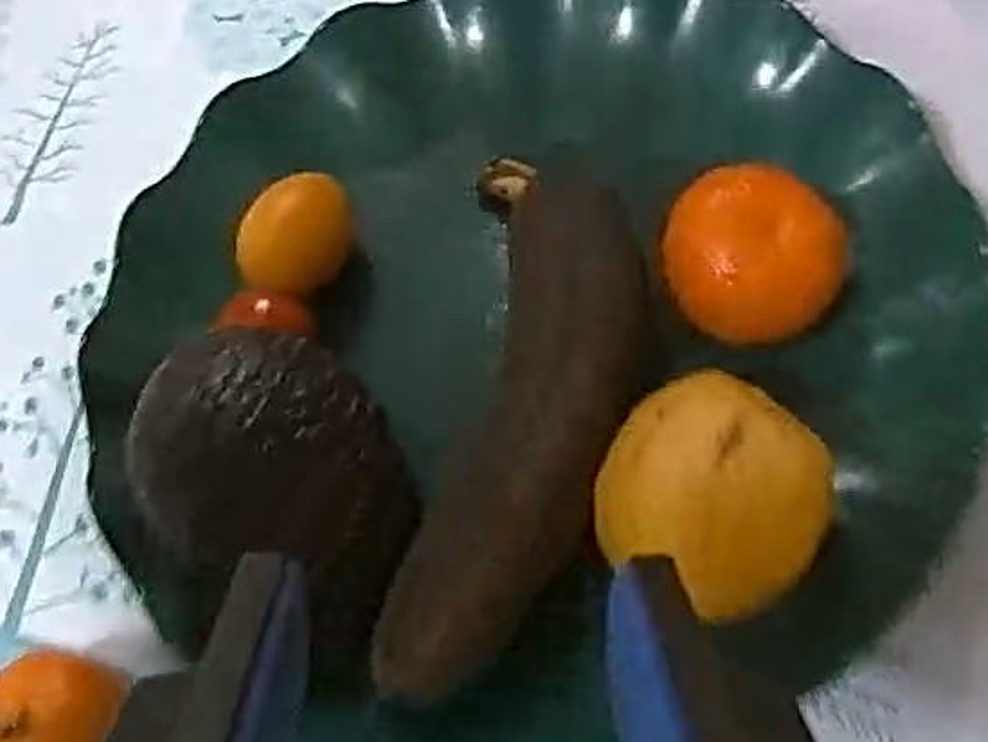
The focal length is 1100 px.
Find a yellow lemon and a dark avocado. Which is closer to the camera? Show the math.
Yellow lemon: pixel (713, 494), depth ≈ 21.1 cm
Dark avocado: pixel (272, 467), depth ≈ 23.6 cm
Depths: 21.1 < 23.6
Closer to the camera: yellow lemon
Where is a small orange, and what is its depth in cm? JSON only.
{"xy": [51, 714], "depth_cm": 23.7}
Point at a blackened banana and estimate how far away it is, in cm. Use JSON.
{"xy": [542, 395], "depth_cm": 24.3}
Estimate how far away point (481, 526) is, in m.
0.231
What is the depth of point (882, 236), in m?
0.273
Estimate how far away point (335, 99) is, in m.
0.337
